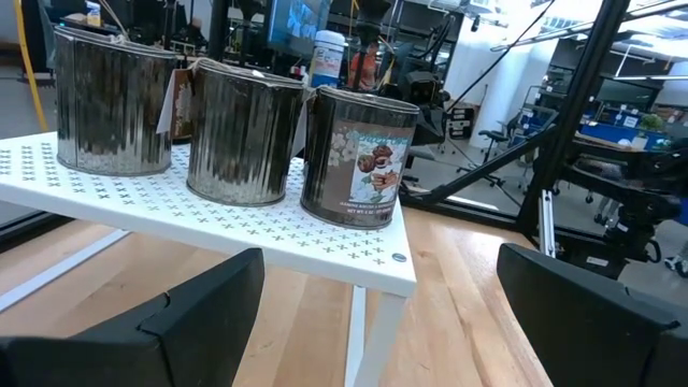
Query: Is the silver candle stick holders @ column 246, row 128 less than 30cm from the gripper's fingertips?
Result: yes
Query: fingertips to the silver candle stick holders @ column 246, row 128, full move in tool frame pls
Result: 7.6cm to the left / 2.0cm up / 13.2cm forward
